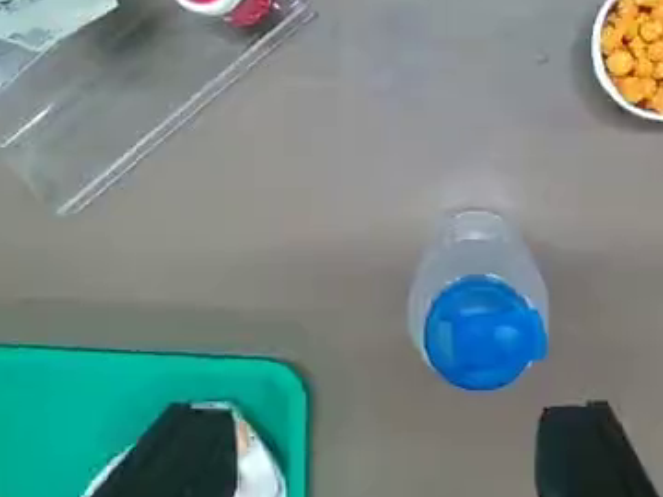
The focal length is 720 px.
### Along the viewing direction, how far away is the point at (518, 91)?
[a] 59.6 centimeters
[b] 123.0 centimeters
a

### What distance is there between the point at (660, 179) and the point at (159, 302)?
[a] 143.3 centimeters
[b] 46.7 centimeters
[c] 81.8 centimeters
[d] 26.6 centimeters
b

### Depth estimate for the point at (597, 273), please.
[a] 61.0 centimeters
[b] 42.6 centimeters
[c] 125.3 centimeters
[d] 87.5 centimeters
a

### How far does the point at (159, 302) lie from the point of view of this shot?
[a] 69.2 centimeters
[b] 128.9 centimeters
a

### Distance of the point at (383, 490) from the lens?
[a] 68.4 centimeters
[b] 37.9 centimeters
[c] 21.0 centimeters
a

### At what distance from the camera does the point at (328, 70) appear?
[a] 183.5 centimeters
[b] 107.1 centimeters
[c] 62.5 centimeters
c

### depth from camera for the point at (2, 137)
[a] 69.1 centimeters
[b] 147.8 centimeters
a

